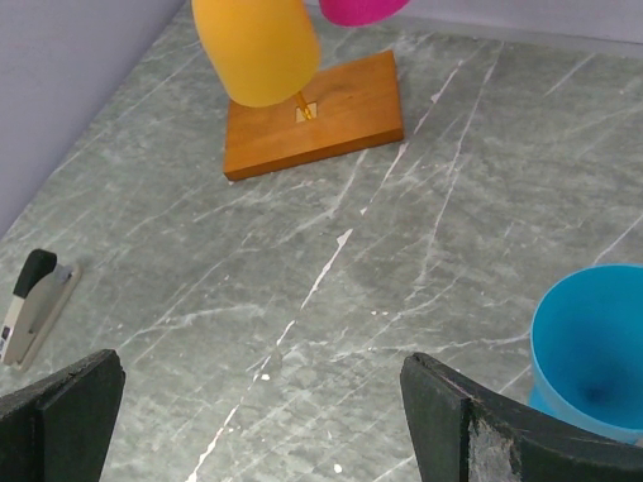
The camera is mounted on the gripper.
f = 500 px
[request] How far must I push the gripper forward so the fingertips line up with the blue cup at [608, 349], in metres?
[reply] ~0.091m
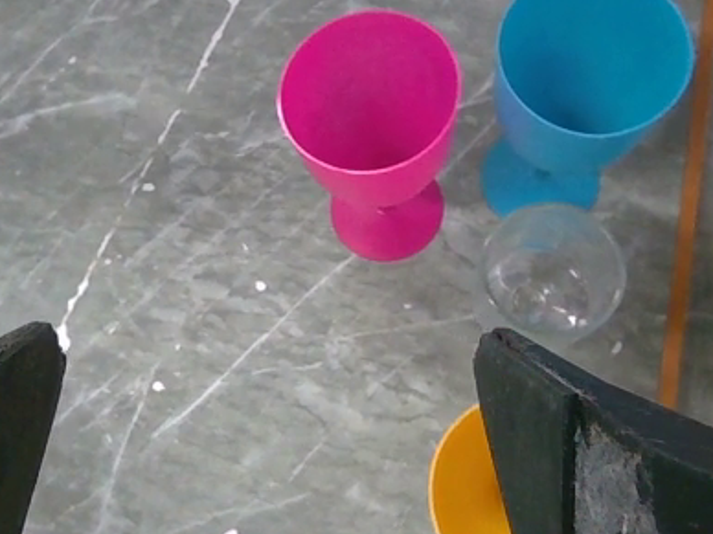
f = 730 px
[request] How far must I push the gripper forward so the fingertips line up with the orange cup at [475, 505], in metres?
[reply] ~0.043m
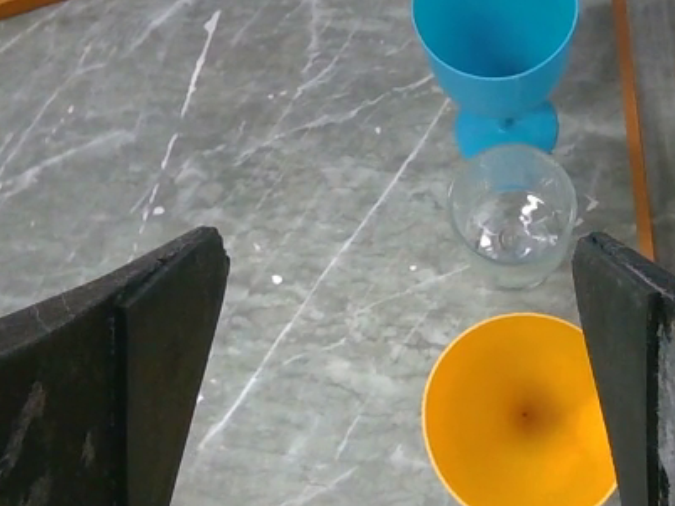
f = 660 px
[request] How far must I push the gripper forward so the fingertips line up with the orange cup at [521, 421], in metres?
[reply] ~0.040m
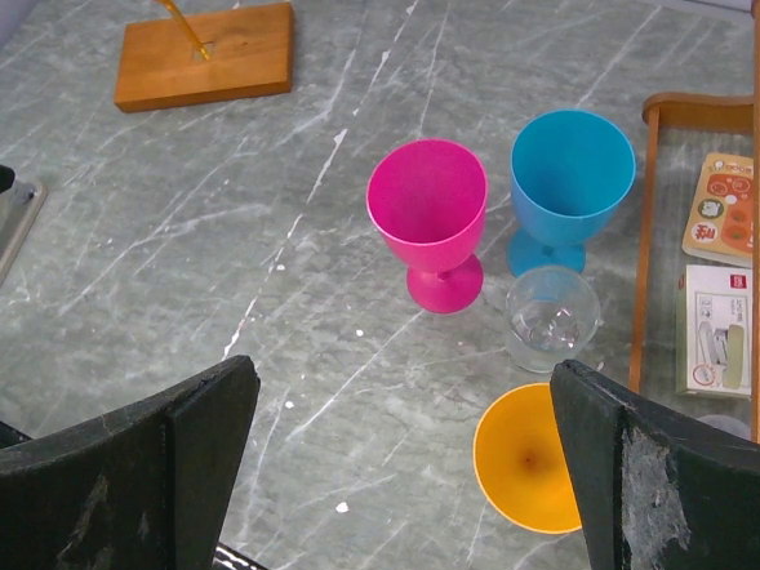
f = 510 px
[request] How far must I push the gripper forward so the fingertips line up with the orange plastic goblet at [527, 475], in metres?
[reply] ~0.063m
